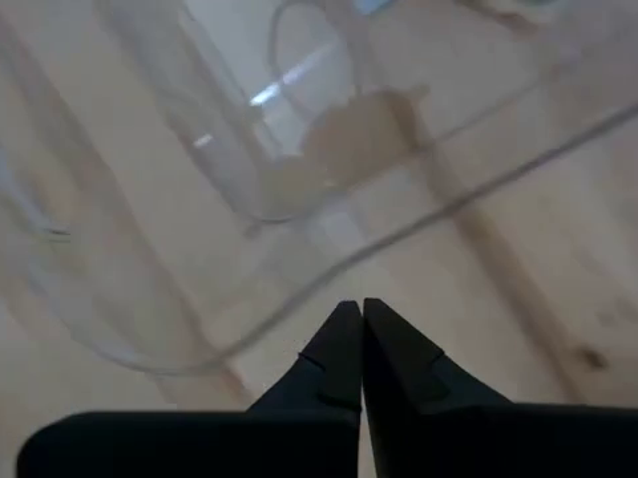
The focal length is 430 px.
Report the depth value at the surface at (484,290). about 0.192 metres
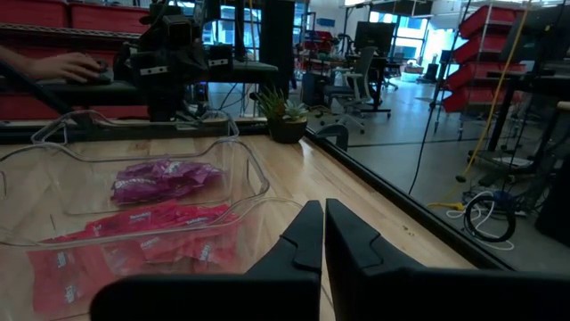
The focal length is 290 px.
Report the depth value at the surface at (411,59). about 5.155 metres
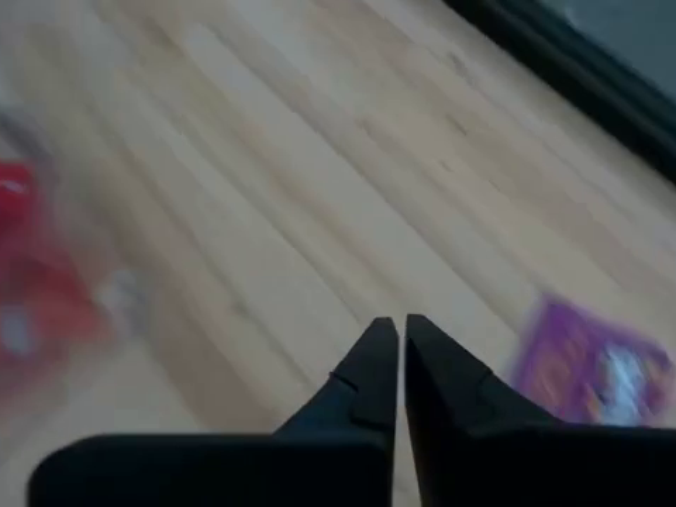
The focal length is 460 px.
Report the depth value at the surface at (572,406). about 0.214 metres
